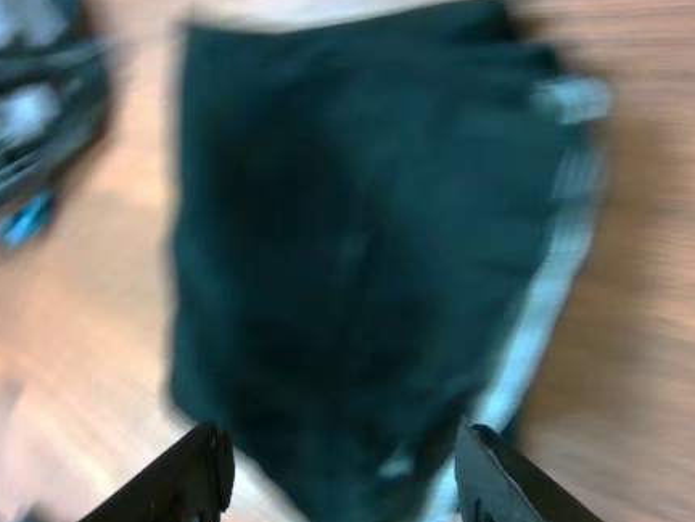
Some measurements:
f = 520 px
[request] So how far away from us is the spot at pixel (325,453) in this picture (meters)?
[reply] Roughly 0.308 meters from the viewpoint.
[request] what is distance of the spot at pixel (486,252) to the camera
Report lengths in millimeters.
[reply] It's roughly 263 millimeters from the lens.
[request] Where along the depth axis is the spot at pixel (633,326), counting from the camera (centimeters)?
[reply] The spot at pixel (633,326) sits about 24.2 centimeters away.
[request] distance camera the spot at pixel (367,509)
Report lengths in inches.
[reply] It's about 11.5 inches away.
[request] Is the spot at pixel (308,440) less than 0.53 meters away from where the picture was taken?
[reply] yes
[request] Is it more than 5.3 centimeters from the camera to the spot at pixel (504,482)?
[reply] yes
